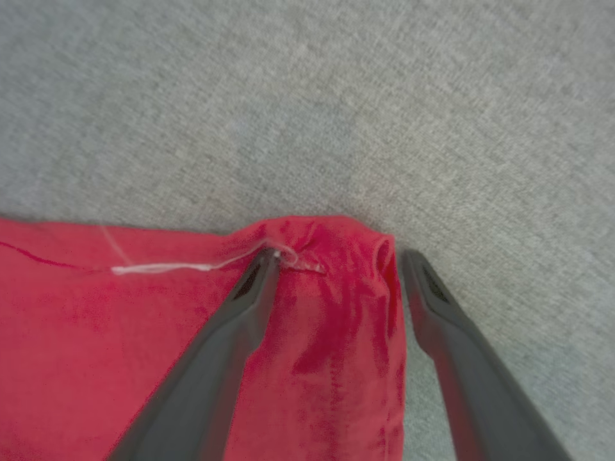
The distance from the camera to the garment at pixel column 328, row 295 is 9.8cm.
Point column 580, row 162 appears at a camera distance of 8.8cm.
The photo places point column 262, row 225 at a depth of 9.6cm.
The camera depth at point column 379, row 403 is 10.2cm.
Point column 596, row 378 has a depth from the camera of 9.9cm.
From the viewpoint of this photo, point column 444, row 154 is 9.0cm away.
